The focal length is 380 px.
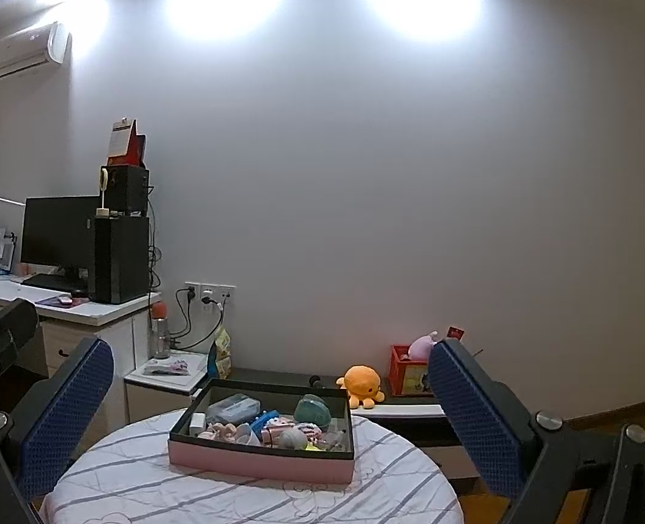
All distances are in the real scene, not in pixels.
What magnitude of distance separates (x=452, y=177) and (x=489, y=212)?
9.57 inches

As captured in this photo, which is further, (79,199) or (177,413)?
(79,199)

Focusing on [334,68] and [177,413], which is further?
[334,68]

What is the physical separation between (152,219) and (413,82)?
4.630 ft

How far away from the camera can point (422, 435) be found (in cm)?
133.1

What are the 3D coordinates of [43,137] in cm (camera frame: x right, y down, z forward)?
(-161.3, -71.5, 167.7)

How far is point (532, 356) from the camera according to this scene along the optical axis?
167.9 centimetres

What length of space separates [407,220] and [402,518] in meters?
1.363

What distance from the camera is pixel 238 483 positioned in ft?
1.561

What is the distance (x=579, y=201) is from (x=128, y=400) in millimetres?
2321

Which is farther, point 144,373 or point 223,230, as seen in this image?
point 223,230

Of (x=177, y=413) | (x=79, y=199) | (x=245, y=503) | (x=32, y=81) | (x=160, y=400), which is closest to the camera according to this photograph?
(x=245, y=503)

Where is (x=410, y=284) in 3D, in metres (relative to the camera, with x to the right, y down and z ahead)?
(0.398, 0.101, 1.666)

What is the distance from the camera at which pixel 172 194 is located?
1664 millimetres

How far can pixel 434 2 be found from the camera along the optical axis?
5.096 feet

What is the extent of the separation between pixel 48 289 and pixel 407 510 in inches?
69.77

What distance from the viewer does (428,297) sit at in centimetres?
167.0

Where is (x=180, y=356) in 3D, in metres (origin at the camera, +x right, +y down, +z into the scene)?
(-0.649, 0.452, 1.634)

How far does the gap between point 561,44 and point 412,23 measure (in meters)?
0.912

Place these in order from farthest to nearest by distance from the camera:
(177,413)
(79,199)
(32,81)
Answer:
(32,81) → (79,199) → (177,413)

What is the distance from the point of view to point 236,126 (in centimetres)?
163.0

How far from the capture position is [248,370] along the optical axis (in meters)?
1.686

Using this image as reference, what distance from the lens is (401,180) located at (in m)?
1.631
